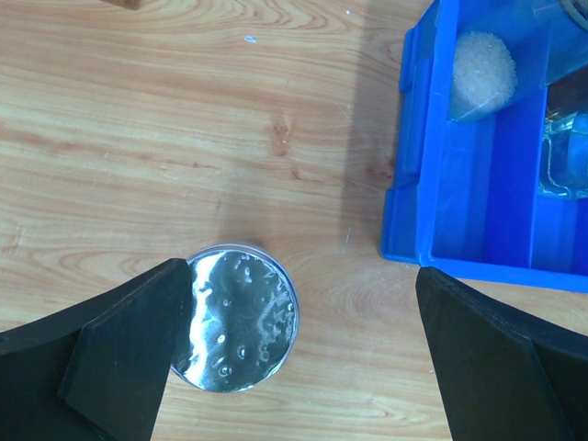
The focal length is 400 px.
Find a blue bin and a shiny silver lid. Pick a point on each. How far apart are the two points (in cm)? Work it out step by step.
Blue bin: at (472, 225), depth ≈ 32.5 cm
Shiny silver lid: at (231, 351), depth ≈ 15.2 cm
Offset in the image plane ≈ 17.4 cm
Depth offset = 32.5 - 15.2 = 17.3 cm
Total distance = √(offset in the image plane² + depth offset²) = √(17.4² + 17.3²) = 24.5 cm
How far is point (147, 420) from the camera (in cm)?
11.5
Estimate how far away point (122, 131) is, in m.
0.295
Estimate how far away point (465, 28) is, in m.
0.286
